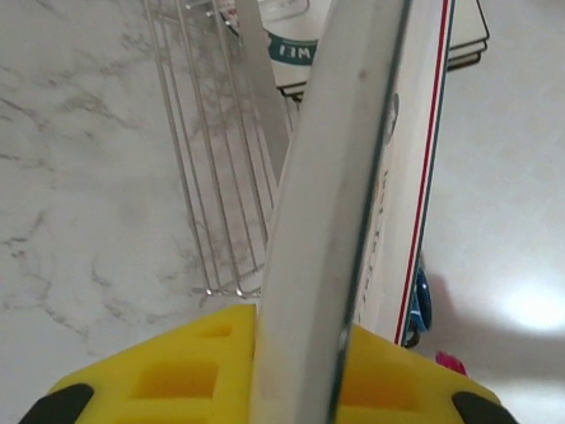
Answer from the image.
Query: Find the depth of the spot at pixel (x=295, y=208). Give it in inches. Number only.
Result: 2.6
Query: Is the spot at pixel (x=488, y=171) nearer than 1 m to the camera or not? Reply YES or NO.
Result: YES.
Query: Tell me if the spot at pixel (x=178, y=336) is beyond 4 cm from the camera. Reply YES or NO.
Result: YES.
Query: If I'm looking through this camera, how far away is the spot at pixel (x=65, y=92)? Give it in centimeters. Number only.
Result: 28.0
